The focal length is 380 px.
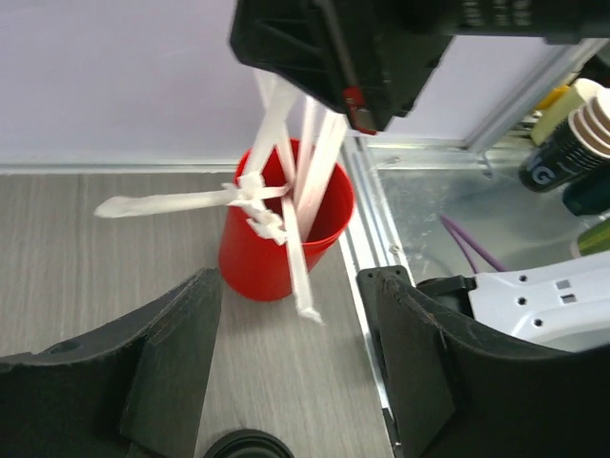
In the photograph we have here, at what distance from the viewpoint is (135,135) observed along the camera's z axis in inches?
18.74

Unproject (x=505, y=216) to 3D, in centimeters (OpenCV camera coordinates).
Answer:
(31.7, -2.4, 59.0)

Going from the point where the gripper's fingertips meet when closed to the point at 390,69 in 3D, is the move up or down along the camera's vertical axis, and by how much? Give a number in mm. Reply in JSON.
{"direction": "up", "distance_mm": 62}

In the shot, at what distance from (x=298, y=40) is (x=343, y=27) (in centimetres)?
5.1

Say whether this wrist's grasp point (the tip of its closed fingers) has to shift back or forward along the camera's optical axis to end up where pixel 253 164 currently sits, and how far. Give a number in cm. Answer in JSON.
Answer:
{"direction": "forward", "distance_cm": 8.9}

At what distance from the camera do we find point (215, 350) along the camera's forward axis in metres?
0.381

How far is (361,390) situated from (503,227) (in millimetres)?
350

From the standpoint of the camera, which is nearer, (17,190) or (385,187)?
(17,190)

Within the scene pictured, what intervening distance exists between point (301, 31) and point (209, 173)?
363 mm

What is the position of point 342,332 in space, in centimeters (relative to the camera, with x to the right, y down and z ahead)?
(4.2, 11.6, 42.9)

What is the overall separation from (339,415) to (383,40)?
378 millimetres

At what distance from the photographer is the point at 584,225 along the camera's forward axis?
2.063 feet

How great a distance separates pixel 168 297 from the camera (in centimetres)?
11.0

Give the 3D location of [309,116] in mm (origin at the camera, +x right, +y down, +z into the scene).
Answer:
(3, -96, 317)

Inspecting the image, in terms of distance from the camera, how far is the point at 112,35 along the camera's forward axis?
1.157 feet

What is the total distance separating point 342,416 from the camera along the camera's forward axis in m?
0.387

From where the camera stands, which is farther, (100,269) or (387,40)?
(100,269)

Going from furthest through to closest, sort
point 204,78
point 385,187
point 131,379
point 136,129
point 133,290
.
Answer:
point 385,187
point 136,129
point 204,78
point 133,290
point 131,379

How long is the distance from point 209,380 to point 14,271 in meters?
0.218

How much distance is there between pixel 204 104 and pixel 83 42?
137mm

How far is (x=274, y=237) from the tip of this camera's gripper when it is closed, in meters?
0.103

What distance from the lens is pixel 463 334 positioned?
82mm

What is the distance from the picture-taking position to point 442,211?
0.557 meters

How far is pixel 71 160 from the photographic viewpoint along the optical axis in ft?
1.577

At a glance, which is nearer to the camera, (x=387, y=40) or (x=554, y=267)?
(x=387, y=40)

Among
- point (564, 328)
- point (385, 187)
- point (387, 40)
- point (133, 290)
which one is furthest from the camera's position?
point (385, 187)

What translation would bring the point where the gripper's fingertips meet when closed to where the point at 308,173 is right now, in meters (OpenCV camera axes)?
(0.006, -0.070, 0.186)
